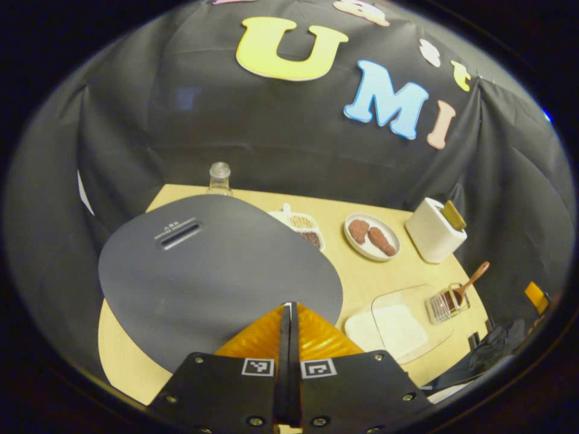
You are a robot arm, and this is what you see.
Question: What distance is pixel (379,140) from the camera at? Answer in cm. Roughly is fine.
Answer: The camera is 65 cm from pixel (379,140).

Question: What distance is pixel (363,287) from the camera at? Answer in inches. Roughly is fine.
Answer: That's 17 in.

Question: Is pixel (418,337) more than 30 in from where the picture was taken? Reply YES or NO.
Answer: NO

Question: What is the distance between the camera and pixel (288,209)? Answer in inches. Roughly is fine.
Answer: Depth: 25 in.

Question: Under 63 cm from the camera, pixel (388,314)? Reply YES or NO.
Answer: YES

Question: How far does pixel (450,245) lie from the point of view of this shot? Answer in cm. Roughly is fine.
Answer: 50 cm or so.

